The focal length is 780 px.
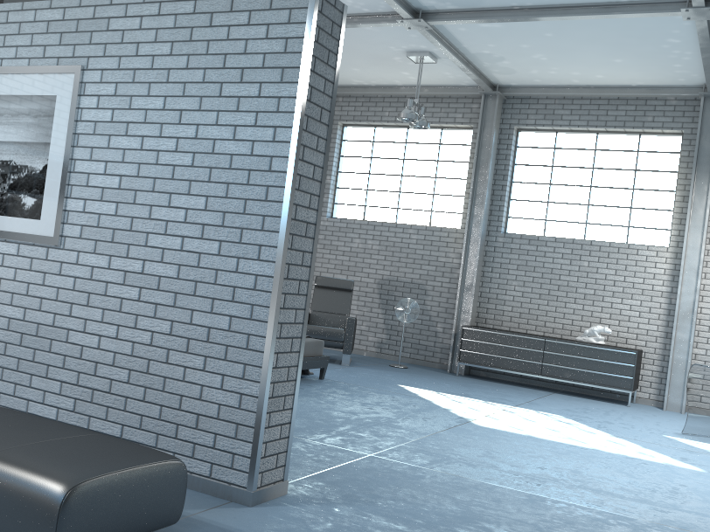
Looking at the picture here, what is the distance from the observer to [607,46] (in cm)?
849

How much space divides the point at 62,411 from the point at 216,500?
114cm

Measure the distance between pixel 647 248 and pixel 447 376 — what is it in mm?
3039

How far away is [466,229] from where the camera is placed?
10.6 meters

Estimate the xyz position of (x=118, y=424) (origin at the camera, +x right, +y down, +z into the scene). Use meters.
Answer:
(-1.23, 0.82, 4.06)

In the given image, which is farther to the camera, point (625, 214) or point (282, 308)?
point (625, 214)

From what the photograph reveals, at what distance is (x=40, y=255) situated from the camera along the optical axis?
440 centimetres

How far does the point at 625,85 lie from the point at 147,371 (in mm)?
7911

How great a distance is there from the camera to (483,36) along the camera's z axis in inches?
342

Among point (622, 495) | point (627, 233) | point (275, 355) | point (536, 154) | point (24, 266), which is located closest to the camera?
point (275, 355)

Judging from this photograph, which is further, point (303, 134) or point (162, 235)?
point (162, 235)

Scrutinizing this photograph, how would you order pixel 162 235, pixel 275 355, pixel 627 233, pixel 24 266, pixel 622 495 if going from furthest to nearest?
1. pixel 627 233
2. pixel 622 495
3. pixel 24 266
4. pixel 162 235
5. pixel 275 355

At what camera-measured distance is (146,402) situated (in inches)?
157

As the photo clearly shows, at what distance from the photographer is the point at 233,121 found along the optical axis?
12.7 feet

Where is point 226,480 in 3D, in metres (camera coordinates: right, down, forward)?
(-0.62, 1.03, 3.72)

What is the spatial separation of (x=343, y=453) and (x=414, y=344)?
248 inches

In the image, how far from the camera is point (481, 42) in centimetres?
891

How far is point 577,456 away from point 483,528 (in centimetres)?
234

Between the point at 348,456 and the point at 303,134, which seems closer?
the point at 303,134

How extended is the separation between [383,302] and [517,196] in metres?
2.48

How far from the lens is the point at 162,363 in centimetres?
395

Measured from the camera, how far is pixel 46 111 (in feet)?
14.6

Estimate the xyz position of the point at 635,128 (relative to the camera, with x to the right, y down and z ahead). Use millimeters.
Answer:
(3631, -1778, 9994)
